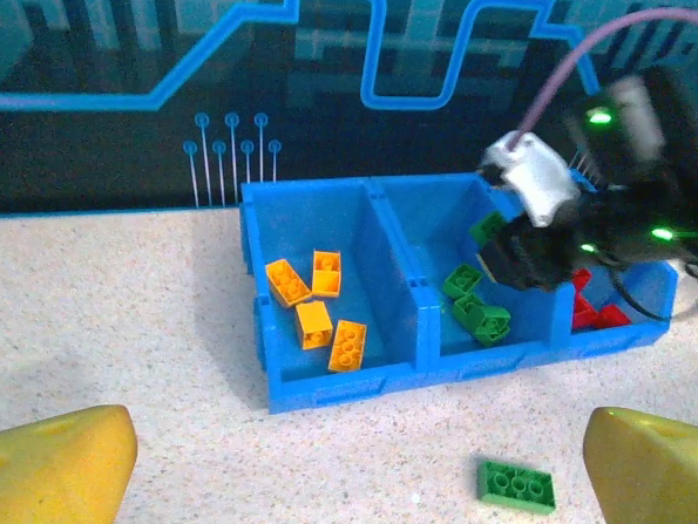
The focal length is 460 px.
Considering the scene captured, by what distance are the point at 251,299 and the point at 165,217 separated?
0.615 ft

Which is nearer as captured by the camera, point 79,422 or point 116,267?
point 79,422

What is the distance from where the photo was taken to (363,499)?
402 millimetres

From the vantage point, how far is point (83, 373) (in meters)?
0.45

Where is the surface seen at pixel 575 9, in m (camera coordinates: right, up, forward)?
(0.291, 0.325, 0.582)

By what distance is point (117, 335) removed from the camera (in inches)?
19.08

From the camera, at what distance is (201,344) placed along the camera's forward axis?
491mm

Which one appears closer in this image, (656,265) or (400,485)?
(400,485)

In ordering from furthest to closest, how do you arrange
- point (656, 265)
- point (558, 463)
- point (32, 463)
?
1. point (656, 265)
2. point (558, 463)
3. point (32, 463)

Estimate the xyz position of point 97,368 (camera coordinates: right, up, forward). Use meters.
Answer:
(-0.253, -0.107, 0.456)

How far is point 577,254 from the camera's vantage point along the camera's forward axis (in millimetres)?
353

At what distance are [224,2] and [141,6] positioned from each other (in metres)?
0.09

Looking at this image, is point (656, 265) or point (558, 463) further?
point (656, 265)

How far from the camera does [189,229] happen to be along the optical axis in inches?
24.05

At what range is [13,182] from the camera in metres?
0.58

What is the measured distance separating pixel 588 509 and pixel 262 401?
326 millimetres

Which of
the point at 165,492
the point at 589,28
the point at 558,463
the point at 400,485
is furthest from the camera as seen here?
the point at 589,28

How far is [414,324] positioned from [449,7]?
387mm

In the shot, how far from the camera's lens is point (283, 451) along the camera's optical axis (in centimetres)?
42.3

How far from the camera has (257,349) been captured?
0.44 meters

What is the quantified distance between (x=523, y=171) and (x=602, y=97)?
91 millimetres

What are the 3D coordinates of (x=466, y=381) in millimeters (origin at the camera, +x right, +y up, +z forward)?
(129, -132, 502)

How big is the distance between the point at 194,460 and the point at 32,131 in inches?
16.92
